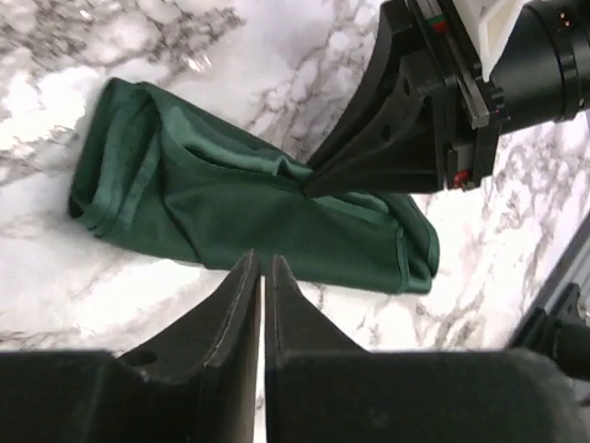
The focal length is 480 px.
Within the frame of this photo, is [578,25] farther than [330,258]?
No

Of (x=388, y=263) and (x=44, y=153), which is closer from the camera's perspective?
(x=44, y=153)

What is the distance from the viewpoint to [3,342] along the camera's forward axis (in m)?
0.195

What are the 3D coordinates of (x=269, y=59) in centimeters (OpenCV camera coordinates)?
(-1.6, -9.9, 29.1)

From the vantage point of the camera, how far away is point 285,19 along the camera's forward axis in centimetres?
30.0

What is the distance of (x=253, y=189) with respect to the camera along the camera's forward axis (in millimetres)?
264

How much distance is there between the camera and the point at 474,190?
467 millimetres

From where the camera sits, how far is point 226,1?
26.9cm

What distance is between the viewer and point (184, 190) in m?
0.235

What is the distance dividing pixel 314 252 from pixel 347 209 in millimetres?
42

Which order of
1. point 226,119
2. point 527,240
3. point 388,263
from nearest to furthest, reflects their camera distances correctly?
point 226,119 → point 388,263 → point 527,240

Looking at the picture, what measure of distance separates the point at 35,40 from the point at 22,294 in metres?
0.109

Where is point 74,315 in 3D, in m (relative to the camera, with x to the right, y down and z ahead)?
(-0.099, 0.042, 0.214)

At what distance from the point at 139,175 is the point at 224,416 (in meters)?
0.176

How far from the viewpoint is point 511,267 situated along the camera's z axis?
1.708ft

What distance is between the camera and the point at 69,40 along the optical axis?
0.693ft

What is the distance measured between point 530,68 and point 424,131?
0.052 metres

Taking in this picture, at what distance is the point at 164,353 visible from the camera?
75 mm

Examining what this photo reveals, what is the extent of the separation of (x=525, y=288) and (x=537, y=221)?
0.082 metres

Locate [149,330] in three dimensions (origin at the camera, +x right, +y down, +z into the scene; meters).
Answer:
(-0.072, 0.054, 0.239)

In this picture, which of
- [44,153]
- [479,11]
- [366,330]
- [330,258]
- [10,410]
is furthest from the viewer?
[366,330]

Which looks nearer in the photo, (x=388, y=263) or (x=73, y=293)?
(x=73, y=293)
